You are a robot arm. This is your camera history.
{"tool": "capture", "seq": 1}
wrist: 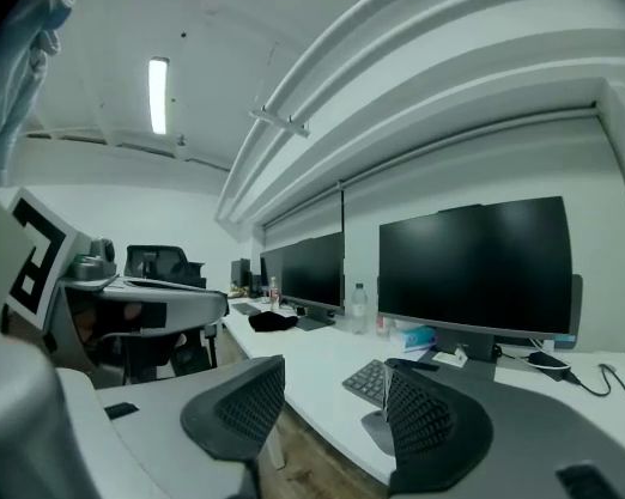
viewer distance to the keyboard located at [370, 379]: 33.2 cm
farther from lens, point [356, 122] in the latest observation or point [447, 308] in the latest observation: point [356, 122] in the latest observation
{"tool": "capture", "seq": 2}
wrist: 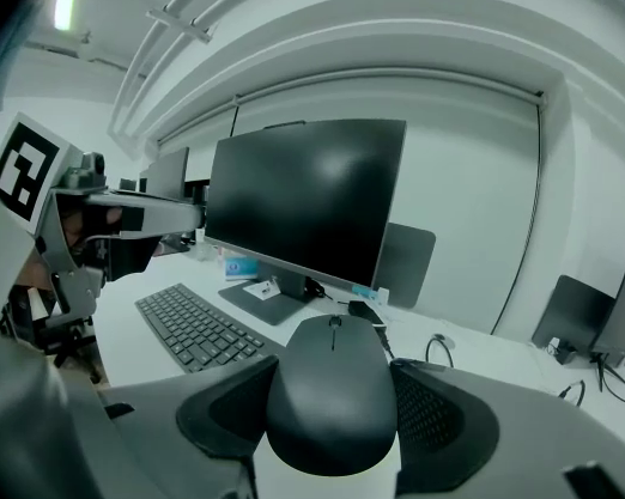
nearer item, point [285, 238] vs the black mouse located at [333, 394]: the black mouse located at [333, 394]
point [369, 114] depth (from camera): 71.4 cm
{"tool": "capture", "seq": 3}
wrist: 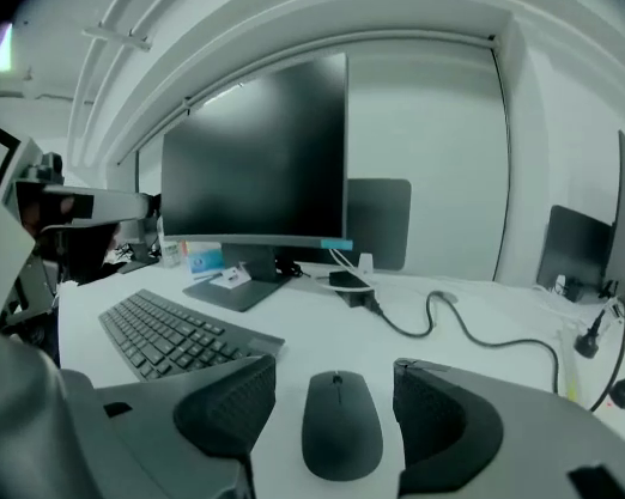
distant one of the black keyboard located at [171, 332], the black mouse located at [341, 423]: the black keyboard
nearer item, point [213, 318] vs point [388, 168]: point [213, 318]
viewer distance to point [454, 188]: 55.1 cm
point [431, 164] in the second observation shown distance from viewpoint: 61.7 cm
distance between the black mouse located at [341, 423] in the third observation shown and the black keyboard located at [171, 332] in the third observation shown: 25.3 cm
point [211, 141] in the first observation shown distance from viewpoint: 268.9 cm
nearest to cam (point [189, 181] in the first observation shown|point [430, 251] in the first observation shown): point [430, 251] in the first observation shown
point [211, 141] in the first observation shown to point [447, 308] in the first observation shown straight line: 366.4 cm
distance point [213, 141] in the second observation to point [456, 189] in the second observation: 163.4 cm
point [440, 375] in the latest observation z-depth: 4.8 cm
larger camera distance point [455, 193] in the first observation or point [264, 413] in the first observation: point [455, 193] in the first observation
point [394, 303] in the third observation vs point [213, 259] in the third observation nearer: point [394, 303] in the third observation
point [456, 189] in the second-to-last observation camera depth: 57.8 cm
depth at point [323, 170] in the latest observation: 25.4 cm
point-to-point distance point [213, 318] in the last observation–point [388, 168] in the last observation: 72.5 cm
